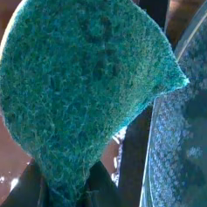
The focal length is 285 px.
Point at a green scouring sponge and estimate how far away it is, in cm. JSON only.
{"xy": [80, 73], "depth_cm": 8.1}
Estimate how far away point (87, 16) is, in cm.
8.5
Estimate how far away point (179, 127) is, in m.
0.212
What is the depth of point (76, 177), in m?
0.076
